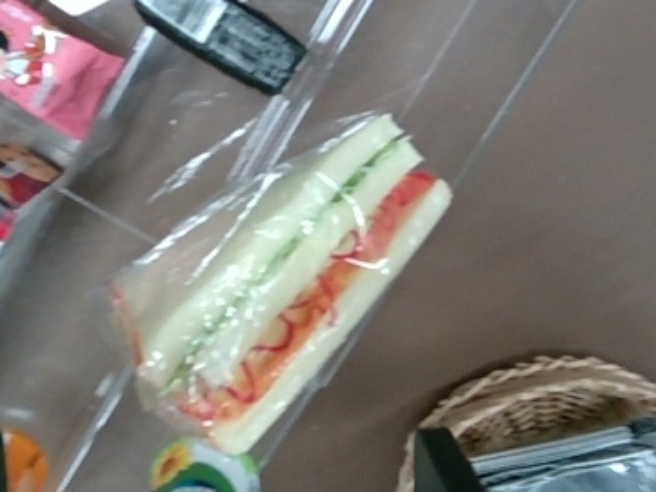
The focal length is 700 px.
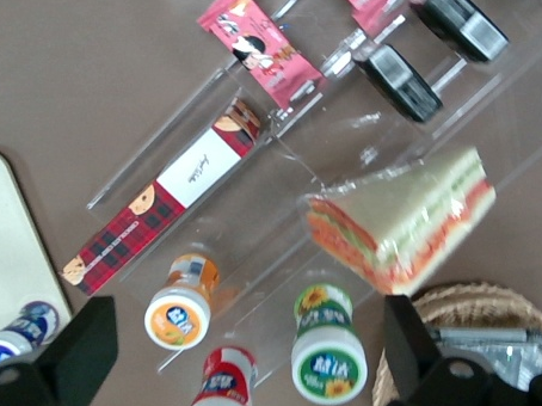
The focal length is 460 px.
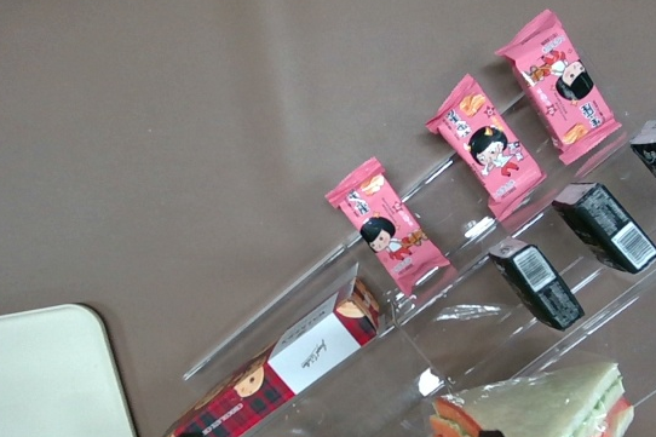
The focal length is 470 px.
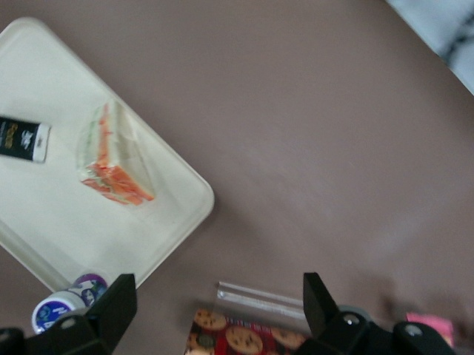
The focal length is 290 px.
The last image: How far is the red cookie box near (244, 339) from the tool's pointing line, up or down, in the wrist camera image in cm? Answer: 17.6 centimeters down relative to the gripper axis.
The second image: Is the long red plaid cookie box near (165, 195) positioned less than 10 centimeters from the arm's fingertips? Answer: no
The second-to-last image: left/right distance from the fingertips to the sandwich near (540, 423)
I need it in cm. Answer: Just about 11.3 centimeters to the right.
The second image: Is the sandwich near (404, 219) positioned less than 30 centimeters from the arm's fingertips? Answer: yes
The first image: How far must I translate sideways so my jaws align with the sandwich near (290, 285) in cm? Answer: Close to 1.9 centimeters to the right.
